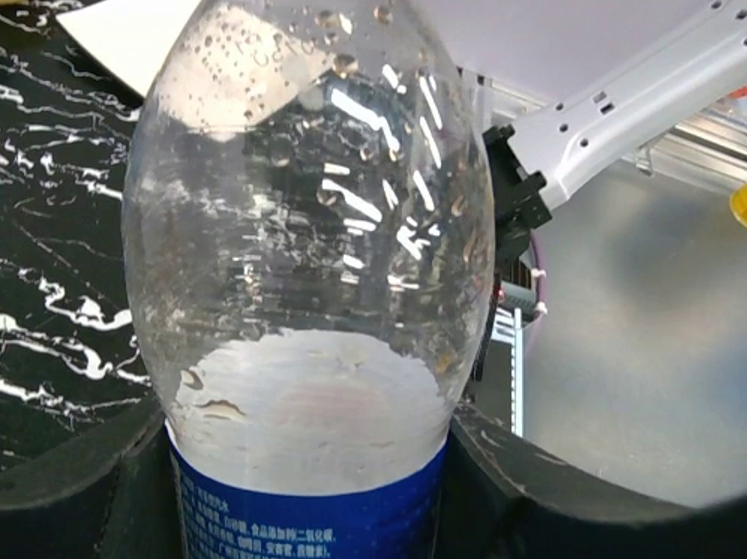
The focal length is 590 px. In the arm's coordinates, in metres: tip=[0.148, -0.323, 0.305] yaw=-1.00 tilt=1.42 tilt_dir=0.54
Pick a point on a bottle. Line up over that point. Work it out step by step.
Bottle: at (308, 195)
Spot straight below the gripper: (314, 385)
Error right in the picture ≈ -0.021 m
Error up in the picture ≈ -0.011 m, ignoring height (the point only appears above the landing spot because of the viewpoint)
Picture right, in the arm's axes = (cos(yaw), sin(yaw)) = (cos(-1.00), sin(-1.00)) = (0.540, -0.841)
Picture up, in the arm's axes = (-sin(yaw), cos(yaw)) = (0.841, 0.540)
Move = error right × picture right + error up × picture up = -0.021 × (0.540, -0.841) + (-0.011) × (0.841, 0.540) = (-0.021, 0.012) m
Goal = tip + move = (0.148, -0.323) + (-0.021, 0.012) = (0.127, -0.311) m
Distance to move = √((-0.021)² + 0.012²) = 0.024 m
Lined up before the move (within 0.02 m)? 0.024 ≥ 0.02, so no
